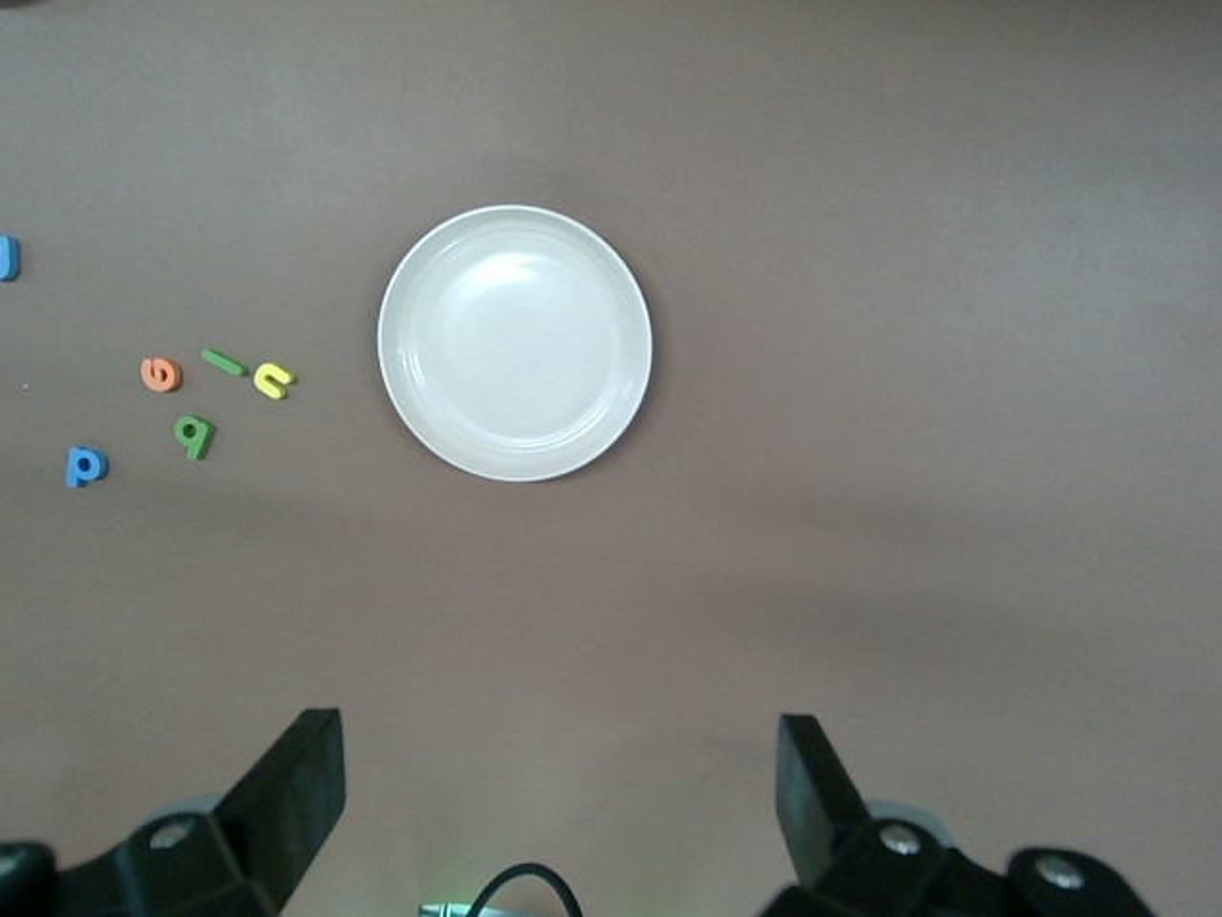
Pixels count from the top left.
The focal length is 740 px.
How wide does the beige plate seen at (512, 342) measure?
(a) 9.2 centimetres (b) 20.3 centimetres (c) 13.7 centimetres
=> b
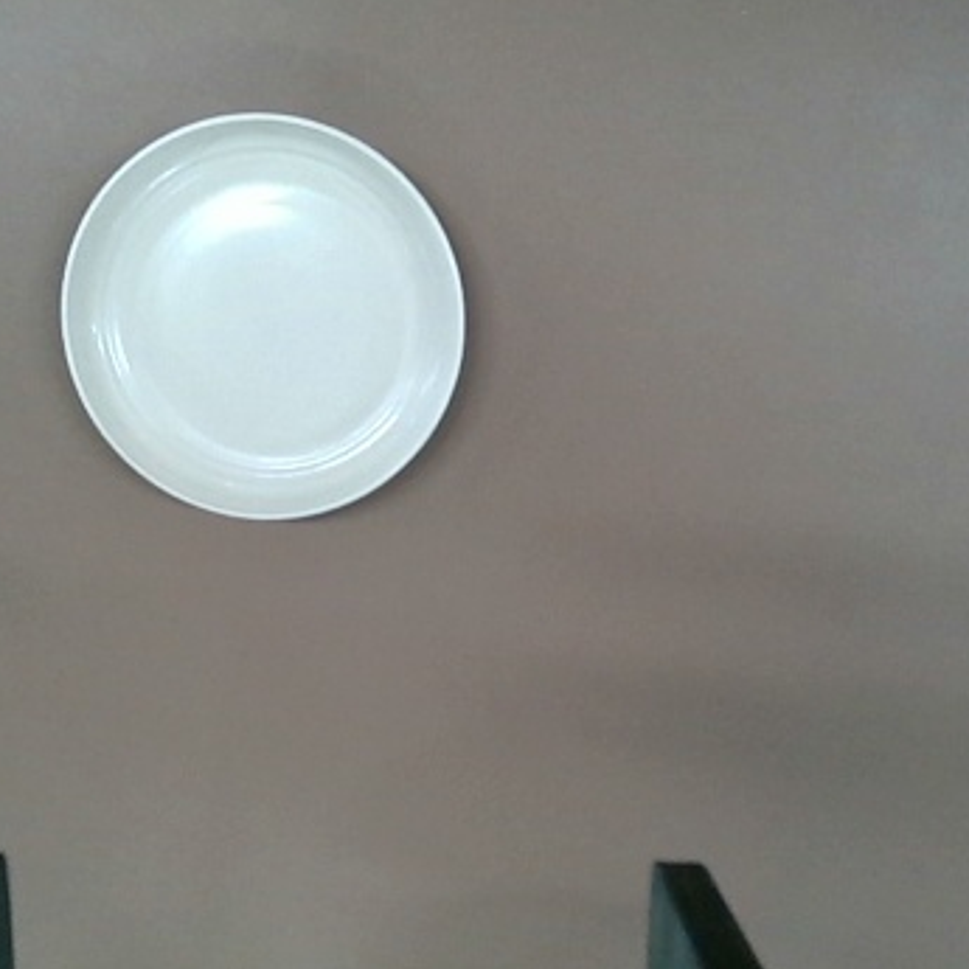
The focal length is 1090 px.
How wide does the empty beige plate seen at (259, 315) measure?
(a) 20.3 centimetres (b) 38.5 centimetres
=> a
